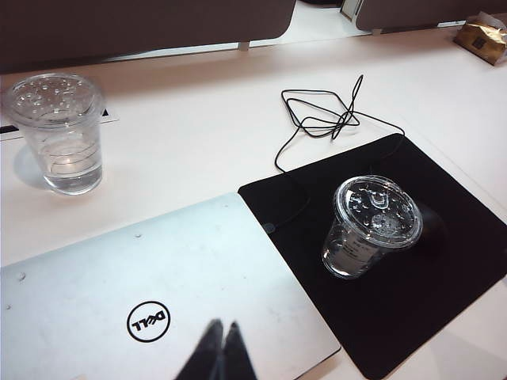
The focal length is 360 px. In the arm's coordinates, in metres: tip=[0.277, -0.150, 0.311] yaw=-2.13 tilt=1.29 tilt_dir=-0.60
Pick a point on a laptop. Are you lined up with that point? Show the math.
Laptop: at (119, 304)
Going straight down, the gripper lands: below the image
Offset right in the image ~ -0.093 m
Offset up in the image ~ 0.132 m
Image right, in the arm's axes = (cos(yaw), sin(yaw)) = (cos(-2.13), sin(-2.13)) = (-0.531, -0.848)
Image up, in the arm's axes = (-sin(yaw), cos(yaw)) = (0.848, -0.531)
Move = offset right * image right + offset up * image up = -0.093 * (-0.531, -0.848) + 0.132 * (0.848, -0.531) = (0.161, 0.009) m
New position = tip + move = (0.277, -0.150) + (0.161, 0.009) = (0.438, -0.141) m
Length of the move = sqrt(0.161**2 + 0.009**2) = 0.161 m
Lined up (within 0.02 m)? 0.161 >= 0.02, so no
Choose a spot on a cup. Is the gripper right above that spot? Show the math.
Cup: at (55, 108)
Going straight down, the gripper lands: below the image
Offset right in the image ~ -0.185 m
Offset up in the image ~ 0.281 m
Image right, in the arm's axes = (cos(yaw), sin(yaw)) = (cos(-2.13), sin(-2.13)) = (-0.531, -0.848)
Image up, in the arm's axes = (-sin(yaw), cos(yaw)) = (0.848, -0.531)
Move = offset right * image right + offset up * image up = -0.185 * (-0.531, -0.848) + 0.281 * (0.848, -0.531) = (0.337, 0.008) m
New position = tip + move = (0.277, -0.150) + (0.337, 0.008) = (0.614, -0.142) m
Length of the move = sqrt(0.337**2 + 0.008**2) = 0.337 m
Lined up (within 0.02 m)? 0.337 >= 0.02, so no
